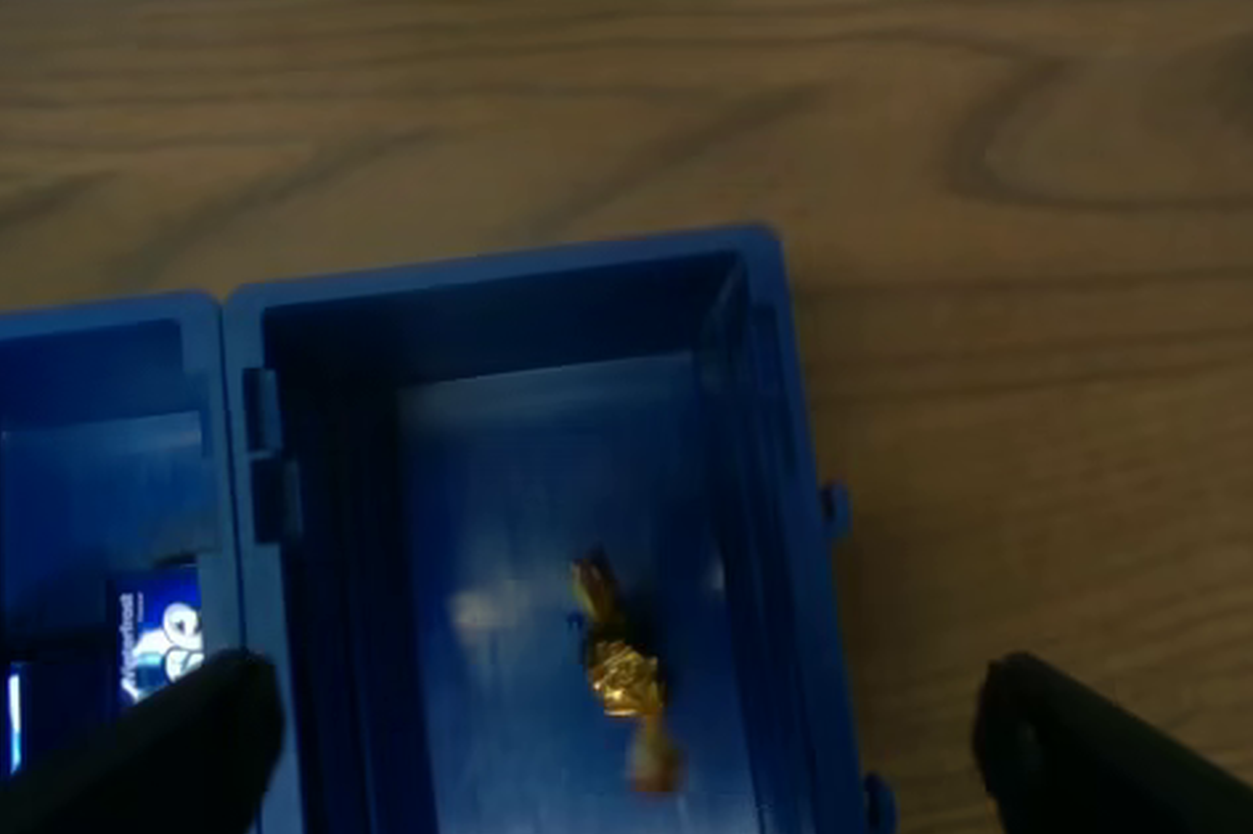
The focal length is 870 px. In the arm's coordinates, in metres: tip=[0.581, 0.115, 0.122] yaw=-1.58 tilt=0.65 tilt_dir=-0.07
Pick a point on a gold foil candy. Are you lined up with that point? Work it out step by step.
Gold foil candy: at (613, 671)
Spot straight below the gripper: (623, 576)
Offset right in the image ≈ -0.003 m
Offset up in the image ≈ -0.021 m
Image right, in the arm's axes = (cos(yaw), sin(yaw)) = (cos(-1.58), sin(-1.58)) = (-0.009, -1.000)
Image up, in the arm's axes = (-sin(yaw), cos(yaw)) = (1.000, -0.009)
Move = offset right × image right + offset up × image up = -0.003 × (-0.009, -1.000) + (-0.021) × (1.000, -0.009) = (-0.021, 0.003) m
New position = tip + move = (0.581, 0.115) + (-0.021, 0.003) = (0.560, 0.118) m
Distance to move = √((-0.021)² + 0.003²) = 0.021 m
Lined up (within 0.02 m)? 0.021 ≥ 0.02, so no
